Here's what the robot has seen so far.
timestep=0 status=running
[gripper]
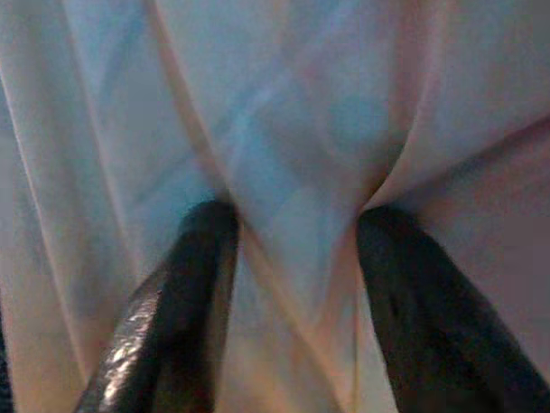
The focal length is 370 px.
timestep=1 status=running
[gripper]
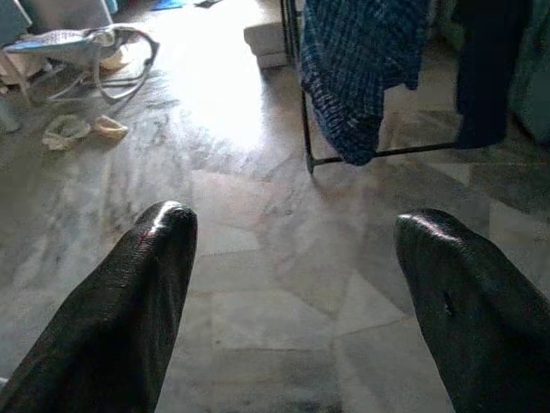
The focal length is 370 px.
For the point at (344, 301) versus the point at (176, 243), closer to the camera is the point at (176, 243).
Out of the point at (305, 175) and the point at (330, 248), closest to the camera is the point at (330, 248).
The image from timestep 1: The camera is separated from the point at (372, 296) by 76.0 cm.
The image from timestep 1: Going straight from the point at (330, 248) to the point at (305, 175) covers 25.3 cm.
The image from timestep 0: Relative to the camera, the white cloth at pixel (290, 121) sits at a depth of 8.4 cm.
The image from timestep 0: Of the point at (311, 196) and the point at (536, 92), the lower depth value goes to the point at (536, 92).
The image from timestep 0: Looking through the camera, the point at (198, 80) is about 8.7 cm away.
